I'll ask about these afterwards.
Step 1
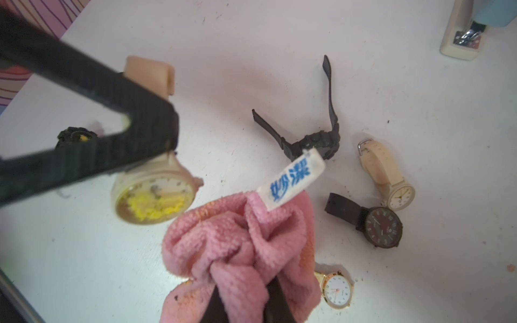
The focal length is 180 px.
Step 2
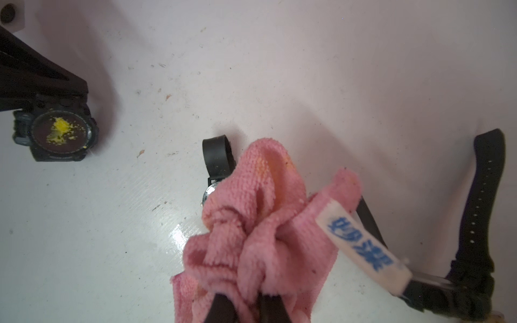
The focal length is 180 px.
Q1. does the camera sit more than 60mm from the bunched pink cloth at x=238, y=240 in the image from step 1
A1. yes

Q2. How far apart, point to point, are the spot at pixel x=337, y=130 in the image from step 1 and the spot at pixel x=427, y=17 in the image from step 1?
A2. 242mm

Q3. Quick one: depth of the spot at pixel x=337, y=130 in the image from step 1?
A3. 201mm

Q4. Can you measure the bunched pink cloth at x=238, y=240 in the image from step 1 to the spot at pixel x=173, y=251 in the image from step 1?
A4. 29mm

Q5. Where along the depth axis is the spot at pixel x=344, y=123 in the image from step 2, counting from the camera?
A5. 174mm

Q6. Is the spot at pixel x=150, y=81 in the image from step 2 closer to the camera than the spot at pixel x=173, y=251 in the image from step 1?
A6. no

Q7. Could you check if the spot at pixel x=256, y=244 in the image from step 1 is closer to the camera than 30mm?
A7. no

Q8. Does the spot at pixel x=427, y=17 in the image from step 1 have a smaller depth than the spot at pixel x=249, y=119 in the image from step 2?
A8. no

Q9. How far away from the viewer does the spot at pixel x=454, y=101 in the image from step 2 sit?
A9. 169mm

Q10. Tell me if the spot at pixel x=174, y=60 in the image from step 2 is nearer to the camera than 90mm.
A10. no

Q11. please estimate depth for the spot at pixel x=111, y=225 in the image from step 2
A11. 185mm

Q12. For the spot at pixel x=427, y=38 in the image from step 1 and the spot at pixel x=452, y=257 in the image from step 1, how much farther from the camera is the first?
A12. 70mm

